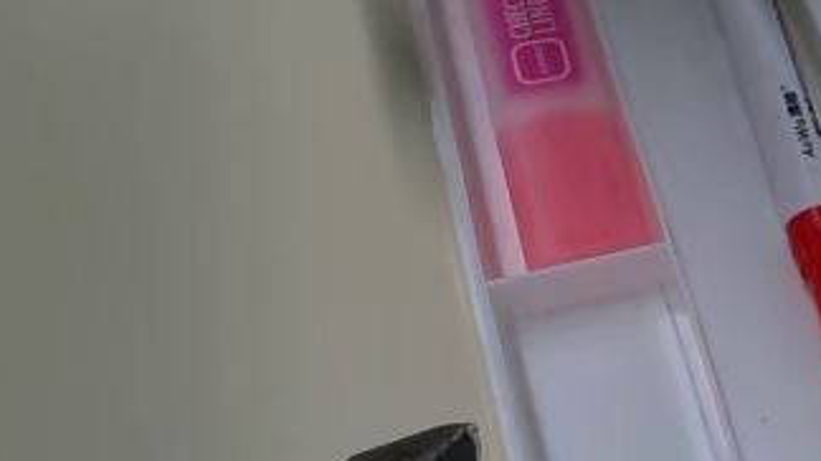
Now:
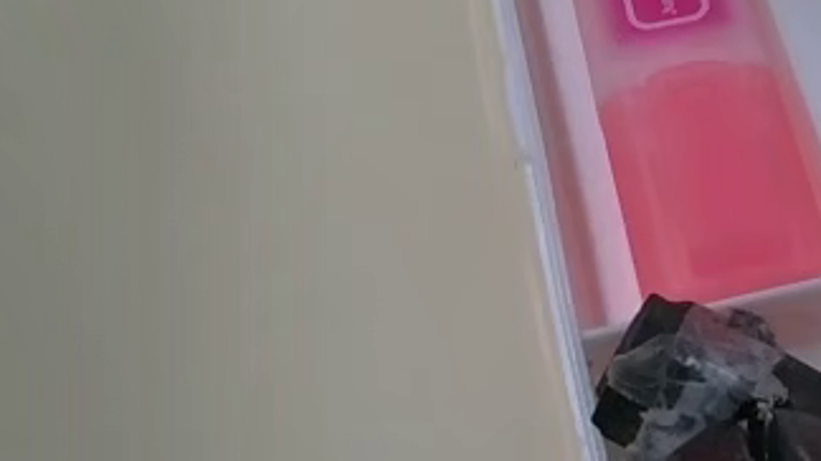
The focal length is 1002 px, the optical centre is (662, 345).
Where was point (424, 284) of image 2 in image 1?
[378, 254]
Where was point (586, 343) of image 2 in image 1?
[490, 288]
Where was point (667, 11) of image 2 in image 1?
[542, 72]
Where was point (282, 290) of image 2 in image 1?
[278, 258]
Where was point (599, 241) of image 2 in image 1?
[498, 225]
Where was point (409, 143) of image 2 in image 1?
[364, 157]
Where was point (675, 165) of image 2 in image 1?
[547, 175]
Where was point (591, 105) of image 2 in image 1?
[492, 133]
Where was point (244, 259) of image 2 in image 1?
[249, 237]
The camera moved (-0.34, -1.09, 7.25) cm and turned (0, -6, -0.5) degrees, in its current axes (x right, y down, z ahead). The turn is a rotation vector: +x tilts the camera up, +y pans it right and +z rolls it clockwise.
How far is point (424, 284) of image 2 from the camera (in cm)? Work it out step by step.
Match in image 1: (378, 254)
Lens distortion: small
Without the rotation = (378, 254) rotated by (0, 6, 0.5) degrees = (489, 254)
Disparity in x = 489 - 424 = 65 px
Pixels from centre = 489 - 662 = -173 px
Depth = (focal length · move right - pixels from centre · move ahead) / disparity = (1002 · (-0.34) - (-173) · 7.25) / 65 = (-340.68 - (-1254.25)) / 65 = 913.57 / 65 = 14.1 cm
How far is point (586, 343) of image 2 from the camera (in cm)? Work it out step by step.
Match in image 1: (490, 288)
Lens distortion: small
Without the rotation = (490, 288) rotated by (0, 6, 0.5) degrees = (597, 288)
Disparity in y = 288 - 343 = -55 px
Pixels from centre = 288 - 345 = -57 px
Depth = (focal length · move down - pixels from centre · move ahead) / disparity = (1002 · (-1.09) - (-57) · 7.25) / (-55) = (-1092.18 - (-413.25)) / (-55) = -678.93 / (-55) = 12.3 cm
